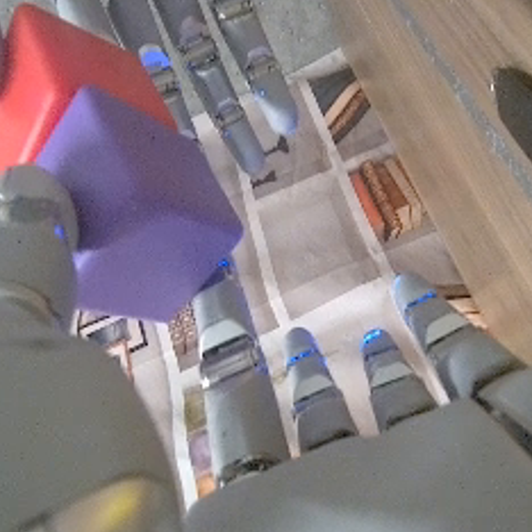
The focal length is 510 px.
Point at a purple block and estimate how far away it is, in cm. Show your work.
Pixel: (133, 171)
Opposite edges: (39, 165), (213, 269)
Size in pixels = sqrt((213 - 39)^2 + (269 - 165)^2) = 203 px
Physical size ≈ 5.2 cm
Distance = focal length * physical size / size in pixels = 510 * 5.2 / 203 = 13.1 cm
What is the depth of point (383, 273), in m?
0.647
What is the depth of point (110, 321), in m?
0.739
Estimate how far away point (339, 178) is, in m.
0.756
